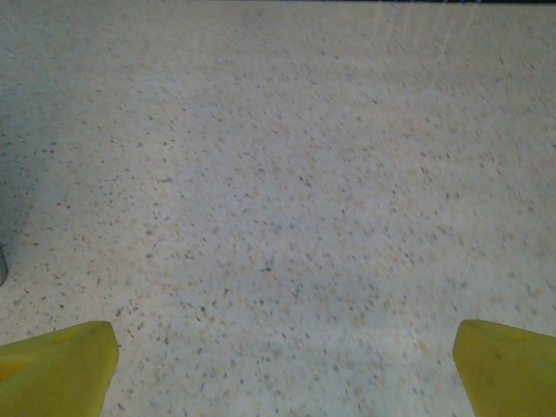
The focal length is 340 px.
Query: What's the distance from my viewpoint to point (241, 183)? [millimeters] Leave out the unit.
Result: 242
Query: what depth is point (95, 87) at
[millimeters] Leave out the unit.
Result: 315
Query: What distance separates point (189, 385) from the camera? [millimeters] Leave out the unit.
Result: 168
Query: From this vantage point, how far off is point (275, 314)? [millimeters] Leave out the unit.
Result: 187
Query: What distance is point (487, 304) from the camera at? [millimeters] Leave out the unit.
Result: 187
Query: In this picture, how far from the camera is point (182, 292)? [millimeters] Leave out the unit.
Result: 197
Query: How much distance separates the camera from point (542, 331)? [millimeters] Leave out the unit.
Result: 178
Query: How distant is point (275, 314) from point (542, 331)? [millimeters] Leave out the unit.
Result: 141
